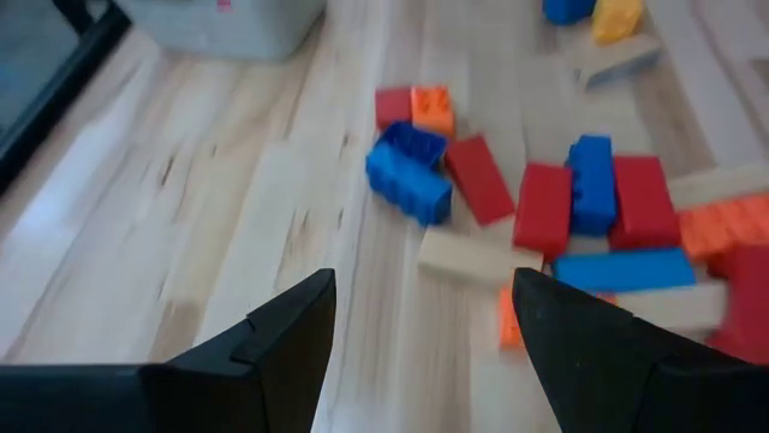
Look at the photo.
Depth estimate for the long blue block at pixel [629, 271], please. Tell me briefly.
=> It's about 229 millimetres away.
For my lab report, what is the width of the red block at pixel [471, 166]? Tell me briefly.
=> About 32 millimetres.
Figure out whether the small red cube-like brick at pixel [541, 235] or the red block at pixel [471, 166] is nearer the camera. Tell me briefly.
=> The small red cube-like brick is closer.
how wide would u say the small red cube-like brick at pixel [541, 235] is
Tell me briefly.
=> roughly 30 millimetres
